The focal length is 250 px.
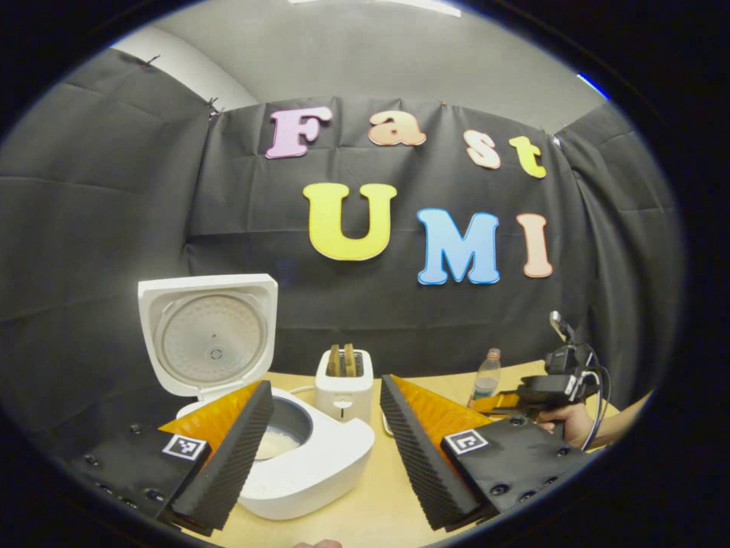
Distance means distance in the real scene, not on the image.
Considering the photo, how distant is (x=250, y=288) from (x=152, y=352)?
0.711ft

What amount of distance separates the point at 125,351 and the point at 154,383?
19.6cm

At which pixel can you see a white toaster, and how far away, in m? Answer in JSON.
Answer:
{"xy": [344, 383], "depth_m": 0.496}

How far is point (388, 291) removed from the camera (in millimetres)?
899

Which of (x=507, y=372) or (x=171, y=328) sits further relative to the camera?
(x=507, y=372)

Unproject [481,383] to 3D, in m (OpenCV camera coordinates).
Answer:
(0.322, 0.316, 0.526)

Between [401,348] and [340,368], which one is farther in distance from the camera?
[401,348]

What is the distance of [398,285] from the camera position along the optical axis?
0.902 m

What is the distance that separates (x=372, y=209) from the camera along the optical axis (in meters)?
0.899

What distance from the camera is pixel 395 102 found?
914 millimetres

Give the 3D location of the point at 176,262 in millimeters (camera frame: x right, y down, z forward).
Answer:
(-741, -54, 745)

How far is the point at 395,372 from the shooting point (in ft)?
2.959

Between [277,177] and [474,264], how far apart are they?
89.3 cm

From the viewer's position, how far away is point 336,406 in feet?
1.553

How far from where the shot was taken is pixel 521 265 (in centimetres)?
89.9

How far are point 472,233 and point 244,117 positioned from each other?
4.122 ft

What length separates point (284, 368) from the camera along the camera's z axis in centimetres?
85.4

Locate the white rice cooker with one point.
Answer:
[303, 465]

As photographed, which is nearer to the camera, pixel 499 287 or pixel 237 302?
pixel 237 302
